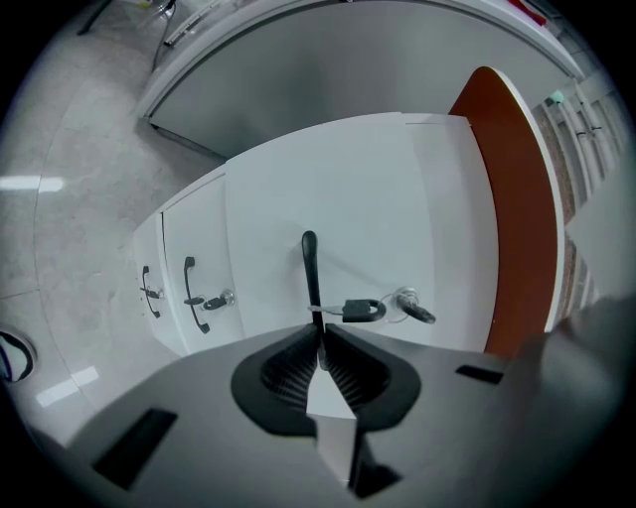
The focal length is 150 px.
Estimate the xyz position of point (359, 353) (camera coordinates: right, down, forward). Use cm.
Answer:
(2.2, 5.3, 6.9)

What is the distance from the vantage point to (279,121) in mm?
432

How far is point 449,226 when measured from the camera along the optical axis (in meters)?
0.143

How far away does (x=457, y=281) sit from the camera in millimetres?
145

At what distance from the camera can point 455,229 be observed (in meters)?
0.142

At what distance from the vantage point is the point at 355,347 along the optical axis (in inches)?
2.87

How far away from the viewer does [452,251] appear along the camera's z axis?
0.144 meters

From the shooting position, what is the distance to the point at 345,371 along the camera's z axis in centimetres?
7.9

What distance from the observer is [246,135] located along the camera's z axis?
468 mm

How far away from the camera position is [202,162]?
48.2 cm
